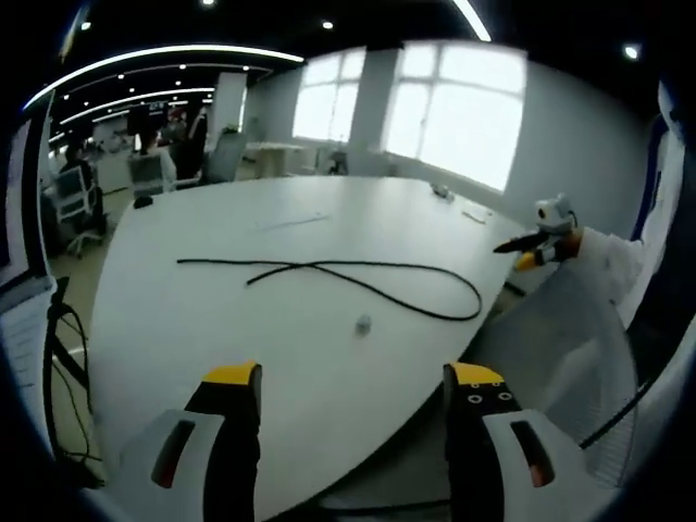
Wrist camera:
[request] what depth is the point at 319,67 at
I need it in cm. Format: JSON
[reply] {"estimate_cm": 298.6}
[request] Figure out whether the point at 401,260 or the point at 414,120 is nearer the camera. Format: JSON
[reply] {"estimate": "point at 401,260"}
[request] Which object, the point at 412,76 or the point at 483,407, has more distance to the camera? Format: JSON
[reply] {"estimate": "point at 412,76"}
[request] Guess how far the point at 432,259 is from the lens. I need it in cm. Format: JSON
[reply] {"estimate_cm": 63.4}
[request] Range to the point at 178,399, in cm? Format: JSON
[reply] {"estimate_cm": 18.4}
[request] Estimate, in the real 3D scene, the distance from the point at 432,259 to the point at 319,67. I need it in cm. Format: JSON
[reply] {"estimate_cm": 423.3}
